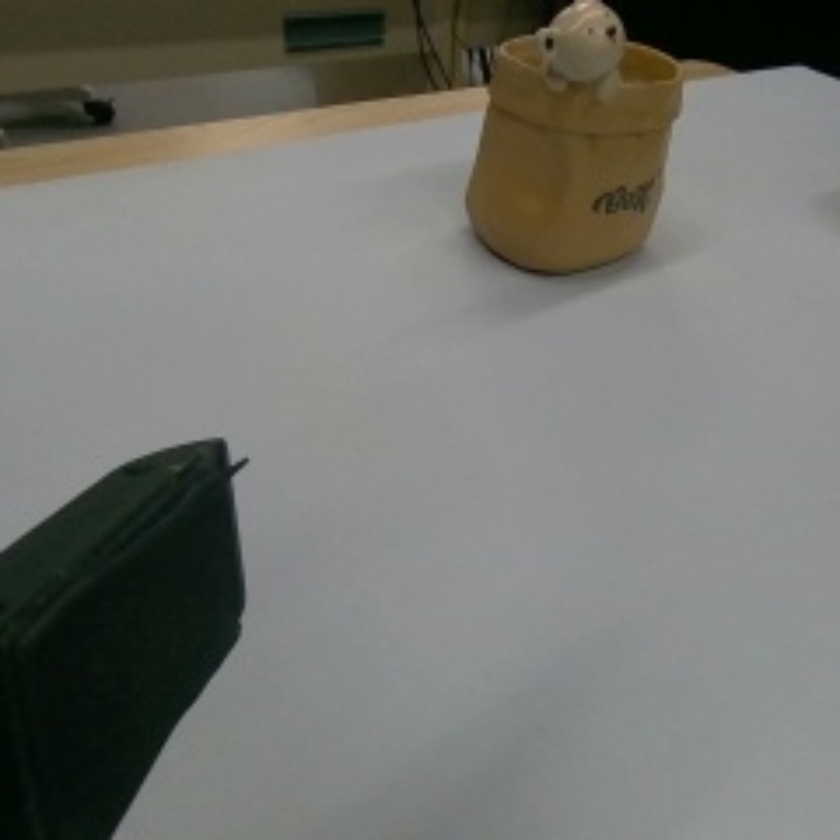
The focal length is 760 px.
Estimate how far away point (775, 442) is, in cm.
25.1
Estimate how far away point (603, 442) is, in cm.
24.2
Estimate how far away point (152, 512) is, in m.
0.071
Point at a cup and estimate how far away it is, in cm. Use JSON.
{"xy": [575, 155], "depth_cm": 28.7}
